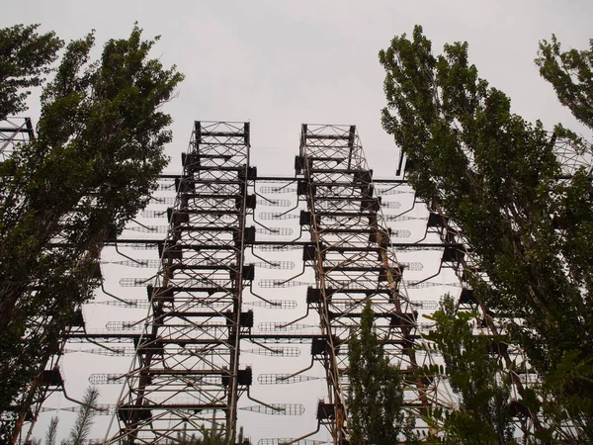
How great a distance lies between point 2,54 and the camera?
19375mm

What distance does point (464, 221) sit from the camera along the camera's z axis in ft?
42.0

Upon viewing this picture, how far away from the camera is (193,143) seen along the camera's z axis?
31.2 m

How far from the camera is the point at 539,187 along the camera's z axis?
1152 cm

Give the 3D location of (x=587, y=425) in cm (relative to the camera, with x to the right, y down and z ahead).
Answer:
(503, 351, 873)

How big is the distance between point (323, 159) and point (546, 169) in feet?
66.1

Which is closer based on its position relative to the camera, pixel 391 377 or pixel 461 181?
pixel 391 377

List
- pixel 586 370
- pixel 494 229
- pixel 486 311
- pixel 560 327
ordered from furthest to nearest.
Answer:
pixel 486 311, pixel 494 229, pixel 560 327, pixel 586 370

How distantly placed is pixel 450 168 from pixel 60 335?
11425 millimetres

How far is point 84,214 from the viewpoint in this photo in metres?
14.3

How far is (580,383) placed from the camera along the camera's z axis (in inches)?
355

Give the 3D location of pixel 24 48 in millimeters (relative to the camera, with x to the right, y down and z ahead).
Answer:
(-10682, -6805, 19828)

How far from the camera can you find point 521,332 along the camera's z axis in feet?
34.8

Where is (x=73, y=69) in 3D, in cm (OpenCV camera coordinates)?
(-772, -529, 1752)

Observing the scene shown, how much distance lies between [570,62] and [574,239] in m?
14.1

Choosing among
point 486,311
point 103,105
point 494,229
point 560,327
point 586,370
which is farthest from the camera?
point 486,311

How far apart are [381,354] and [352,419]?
1.61 meters

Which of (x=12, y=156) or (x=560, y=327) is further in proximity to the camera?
(x=12, y=156)

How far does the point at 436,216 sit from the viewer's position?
88.0 feet

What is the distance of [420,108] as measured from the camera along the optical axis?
55.9 feet

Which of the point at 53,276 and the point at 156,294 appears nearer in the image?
the point at 53,276

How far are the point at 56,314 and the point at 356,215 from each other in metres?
18.1

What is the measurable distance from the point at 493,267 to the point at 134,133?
12.4 m
